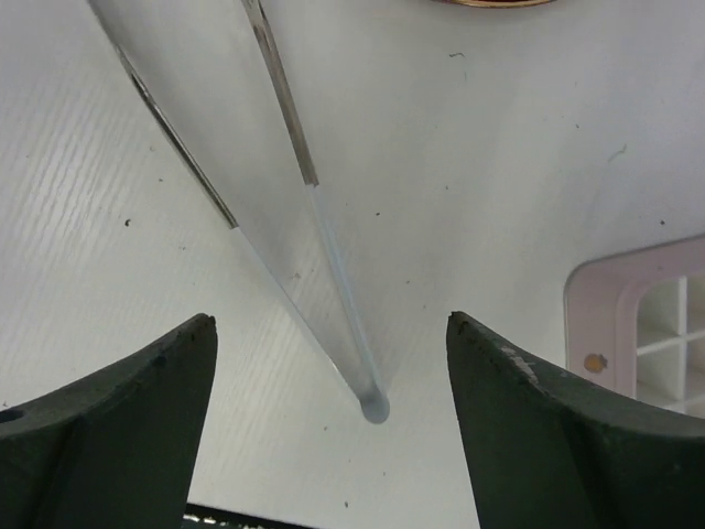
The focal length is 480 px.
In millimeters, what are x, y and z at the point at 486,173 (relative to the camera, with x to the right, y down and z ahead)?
(83, -57, 300)

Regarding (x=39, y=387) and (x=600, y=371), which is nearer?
(x=39, y=387)

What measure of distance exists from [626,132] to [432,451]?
0.829 ft

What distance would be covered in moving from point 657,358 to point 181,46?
347 mm

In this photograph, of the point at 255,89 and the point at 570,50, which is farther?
the point at 570,50

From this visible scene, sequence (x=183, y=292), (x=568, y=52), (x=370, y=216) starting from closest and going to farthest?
(x=183, y=292)
(x=370, y=216)
(x=568, y=52)

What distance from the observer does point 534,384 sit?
0.301 feet

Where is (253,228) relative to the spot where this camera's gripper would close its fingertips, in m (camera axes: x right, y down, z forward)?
(-0.047, -0.039, 0.112)

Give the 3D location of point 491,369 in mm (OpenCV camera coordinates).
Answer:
(31, 23, 107)

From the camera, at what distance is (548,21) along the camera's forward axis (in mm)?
295

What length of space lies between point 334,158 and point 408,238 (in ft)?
0.22

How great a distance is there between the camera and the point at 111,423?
7.8 centimetres

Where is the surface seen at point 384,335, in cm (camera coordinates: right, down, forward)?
(2.0, 4.4, 29.8)

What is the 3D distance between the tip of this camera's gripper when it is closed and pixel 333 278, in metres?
0.13

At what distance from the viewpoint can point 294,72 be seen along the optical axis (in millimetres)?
254

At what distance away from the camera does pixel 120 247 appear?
24.2 centimetres

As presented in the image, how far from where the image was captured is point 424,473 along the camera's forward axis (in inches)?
12.81

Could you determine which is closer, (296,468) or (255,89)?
(255,89)

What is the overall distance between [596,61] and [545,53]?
0.128 feet

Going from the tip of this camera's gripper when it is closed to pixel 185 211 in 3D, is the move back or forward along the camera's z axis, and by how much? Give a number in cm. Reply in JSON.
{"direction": "forward", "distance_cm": 10.0}

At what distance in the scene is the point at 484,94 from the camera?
290 mm

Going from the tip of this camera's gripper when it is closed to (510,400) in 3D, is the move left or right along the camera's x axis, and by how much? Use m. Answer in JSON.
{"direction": "right", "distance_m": 0.039}

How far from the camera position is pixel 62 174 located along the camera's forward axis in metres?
0.23

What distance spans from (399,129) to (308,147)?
0.06 meters

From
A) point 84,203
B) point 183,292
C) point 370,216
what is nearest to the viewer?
point 84,203

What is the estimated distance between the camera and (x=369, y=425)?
1.002ft

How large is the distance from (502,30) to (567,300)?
7.11 inches
